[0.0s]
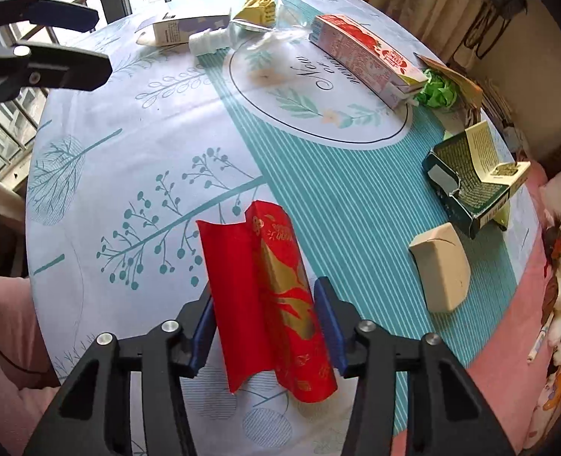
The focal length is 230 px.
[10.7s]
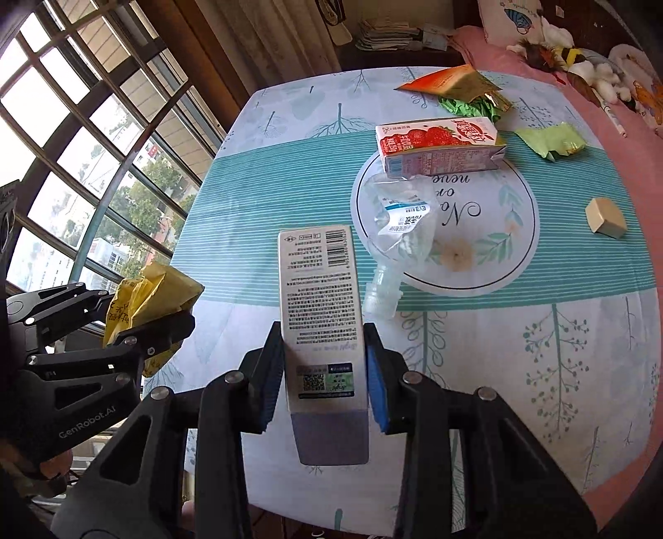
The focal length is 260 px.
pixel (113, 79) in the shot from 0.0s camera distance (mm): 141
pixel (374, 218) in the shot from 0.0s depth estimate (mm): 138
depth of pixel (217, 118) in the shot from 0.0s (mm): 141
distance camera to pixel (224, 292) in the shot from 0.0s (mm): 95
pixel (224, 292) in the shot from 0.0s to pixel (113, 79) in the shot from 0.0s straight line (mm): 217
